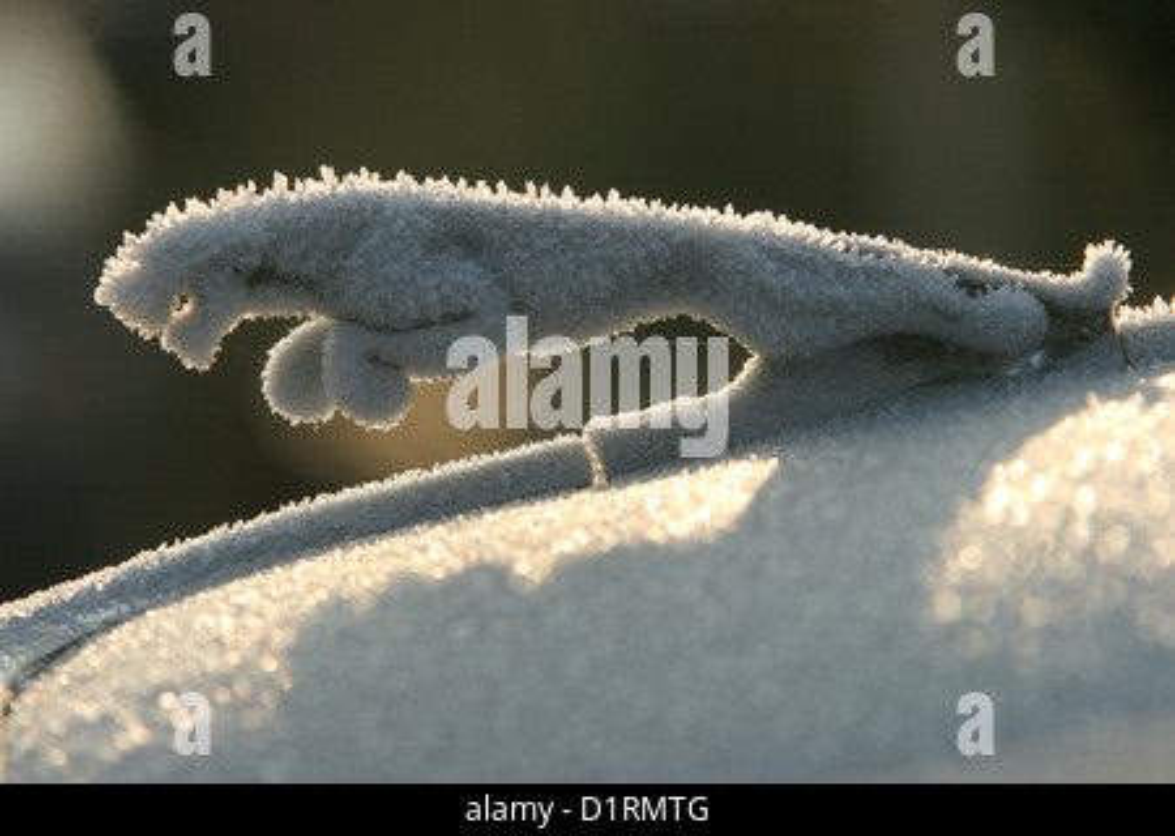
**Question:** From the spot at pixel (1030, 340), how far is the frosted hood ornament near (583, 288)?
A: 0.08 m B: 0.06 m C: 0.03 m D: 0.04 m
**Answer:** A: 0.08 m

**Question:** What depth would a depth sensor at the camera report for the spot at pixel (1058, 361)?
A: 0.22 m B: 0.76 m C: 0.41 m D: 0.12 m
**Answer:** C: 0.41 m

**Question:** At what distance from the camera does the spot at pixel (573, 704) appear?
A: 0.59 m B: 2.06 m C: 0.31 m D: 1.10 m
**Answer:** C: 0.31 m

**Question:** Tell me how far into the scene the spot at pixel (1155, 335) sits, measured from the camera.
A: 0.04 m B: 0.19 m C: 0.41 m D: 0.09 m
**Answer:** C: 0.41 m

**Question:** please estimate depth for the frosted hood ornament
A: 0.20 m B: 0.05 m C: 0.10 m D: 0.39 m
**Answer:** D: 0.39 m

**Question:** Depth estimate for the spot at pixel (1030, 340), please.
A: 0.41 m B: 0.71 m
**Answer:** A: 0.41 m

